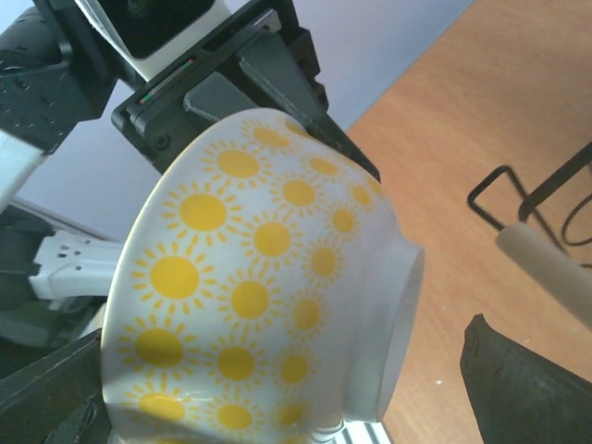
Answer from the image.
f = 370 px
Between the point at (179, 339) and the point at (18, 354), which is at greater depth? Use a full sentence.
Between the point at (179, 339) and the point at (18, 354), the object deeper in the scene is the point at (18, 354).
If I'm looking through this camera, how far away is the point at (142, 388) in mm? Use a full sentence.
The camera sees the point at (142, 388) at a depth of 79mm.
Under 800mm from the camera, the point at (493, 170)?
Yes.
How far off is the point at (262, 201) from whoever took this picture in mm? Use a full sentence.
By my estimate, the point at (262, 201) is 87mm from the camera.
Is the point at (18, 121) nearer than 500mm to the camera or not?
Yes.
